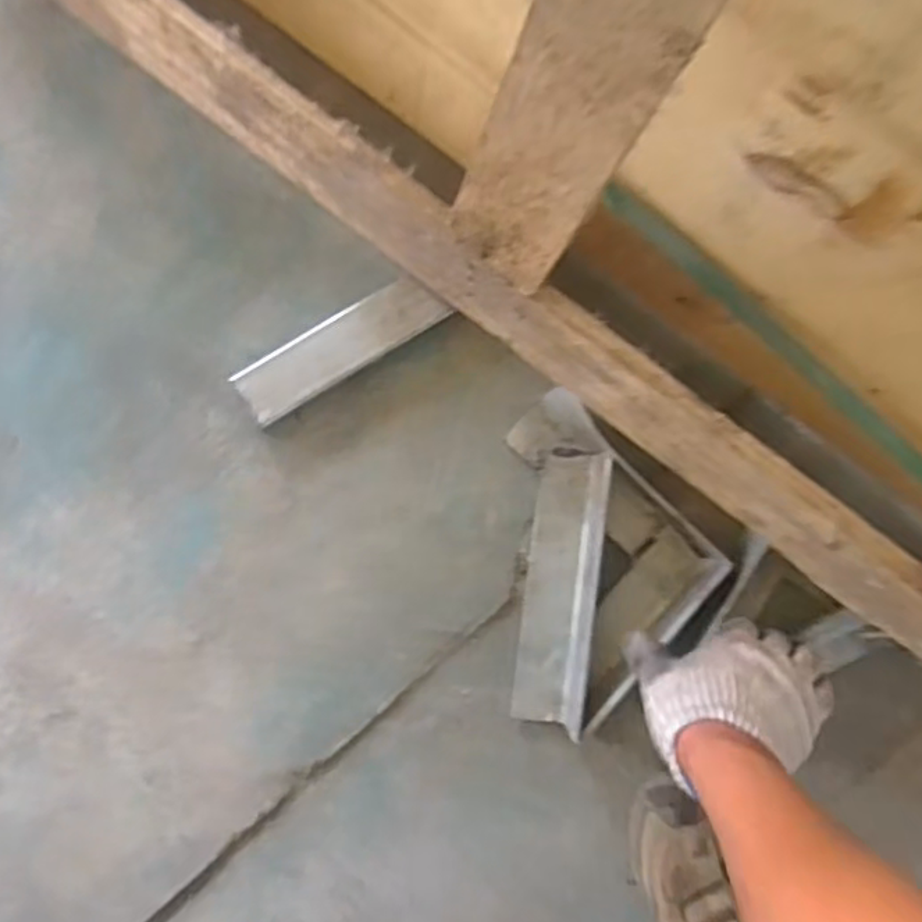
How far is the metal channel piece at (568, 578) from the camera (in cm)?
69.1
